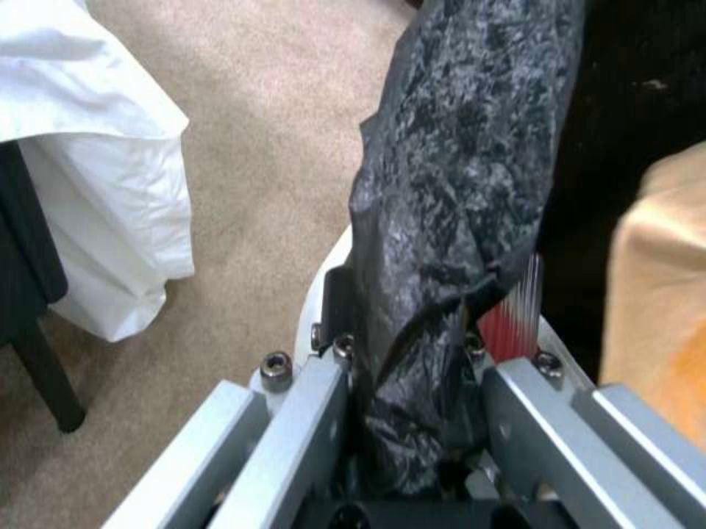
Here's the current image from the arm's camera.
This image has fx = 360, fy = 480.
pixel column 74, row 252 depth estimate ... 36.1 centimetres
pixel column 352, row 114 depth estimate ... 92.0 centimetres
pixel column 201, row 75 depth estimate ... 81.7 centimetres
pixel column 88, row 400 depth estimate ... 43.6 centimetres
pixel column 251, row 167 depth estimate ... 71.9 centimetres
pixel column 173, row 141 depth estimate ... 29.6 centimetres
